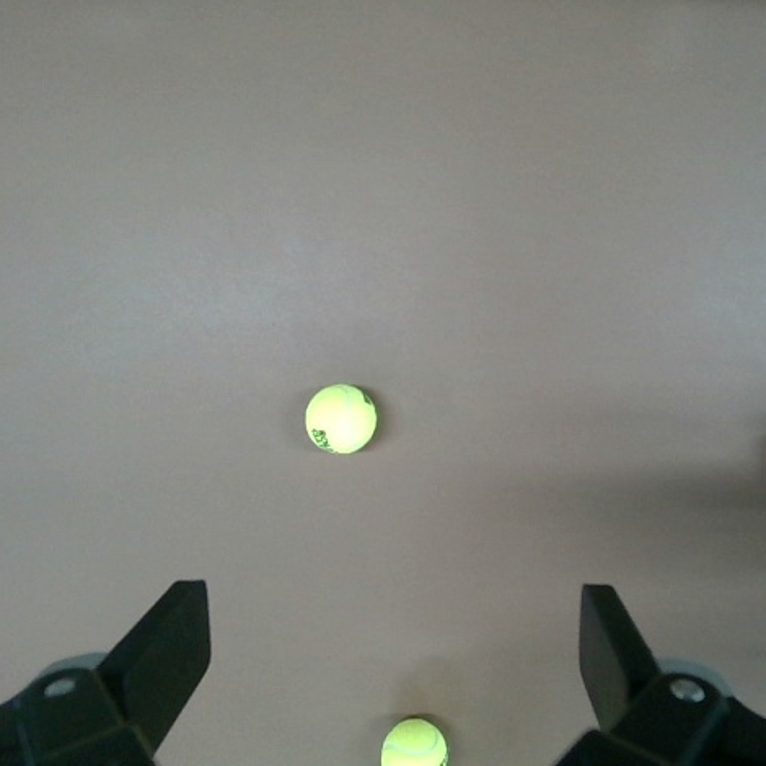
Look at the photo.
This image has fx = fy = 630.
* **gripper advance to level with the tennis ball located at (339, 414):** 429 mm
* **side offset the tennis ball located at (339, 414):** 78 mm left
